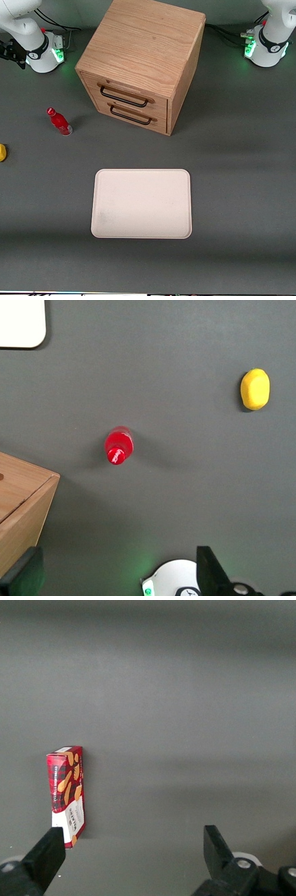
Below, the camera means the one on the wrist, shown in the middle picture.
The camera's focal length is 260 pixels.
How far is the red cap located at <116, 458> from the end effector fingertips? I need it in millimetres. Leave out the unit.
244
